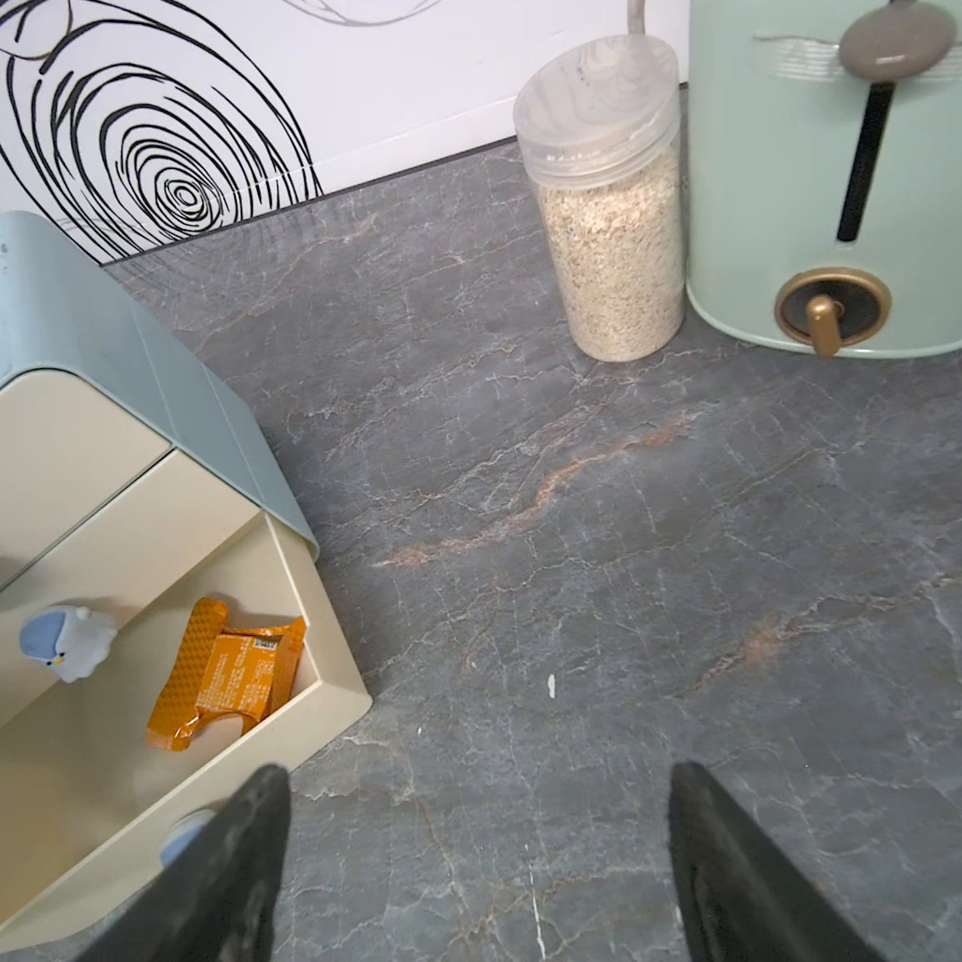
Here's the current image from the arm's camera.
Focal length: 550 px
### how far is the bottom drawer at column 88, row 795 away from the gripper tips
Give it in millimeters. Leave out the unit.
299

